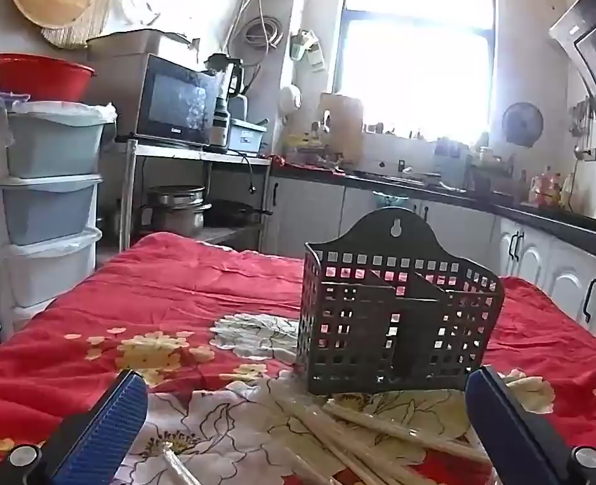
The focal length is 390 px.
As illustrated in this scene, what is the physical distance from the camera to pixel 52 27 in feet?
3.03

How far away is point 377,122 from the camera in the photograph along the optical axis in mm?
2568

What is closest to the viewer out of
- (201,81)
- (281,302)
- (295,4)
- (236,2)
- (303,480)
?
(303,480)

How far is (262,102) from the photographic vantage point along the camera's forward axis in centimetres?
234.6

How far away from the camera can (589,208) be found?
5.605 feet

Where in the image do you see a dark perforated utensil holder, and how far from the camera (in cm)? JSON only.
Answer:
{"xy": [397, 316], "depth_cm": 31.1}

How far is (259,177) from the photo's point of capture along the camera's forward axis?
2.14 meters

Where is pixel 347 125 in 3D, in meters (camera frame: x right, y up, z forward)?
(0.324, 0.775, 2.504)

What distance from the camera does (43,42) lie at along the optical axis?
94.2cm

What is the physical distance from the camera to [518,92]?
2.21 metres

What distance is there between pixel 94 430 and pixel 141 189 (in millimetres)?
1749

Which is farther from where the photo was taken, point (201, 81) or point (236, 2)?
point (236, 2)

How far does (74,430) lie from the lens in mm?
70

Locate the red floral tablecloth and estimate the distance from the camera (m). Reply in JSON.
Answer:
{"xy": [188, 297], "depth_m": 0.484}

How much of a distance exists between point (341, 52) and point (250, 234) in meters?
1.52

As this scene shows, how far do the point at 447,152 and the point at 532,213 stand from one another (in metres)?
1.19

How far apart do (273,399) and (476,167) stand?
7.795 feet

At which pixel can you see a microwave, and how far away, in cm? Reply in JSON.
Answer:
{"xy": [175, 103], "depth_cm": 117.6}

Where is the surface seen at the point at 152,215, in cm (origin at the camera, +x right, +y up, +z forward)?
(-56.3, 11.1, 144.2)

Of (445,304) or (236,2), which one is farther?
(236,2)
